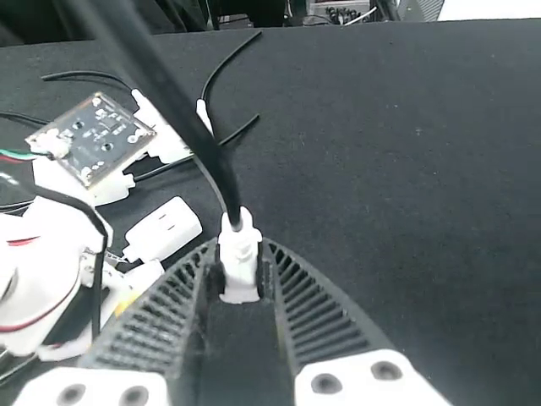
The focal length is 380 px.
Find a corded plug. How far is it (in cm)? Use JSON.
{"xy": [238, 275], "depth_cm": 12.4}
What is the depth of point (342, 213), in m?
0.293
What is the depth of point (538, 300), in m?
0.250
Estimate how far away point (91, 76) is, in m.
0.397
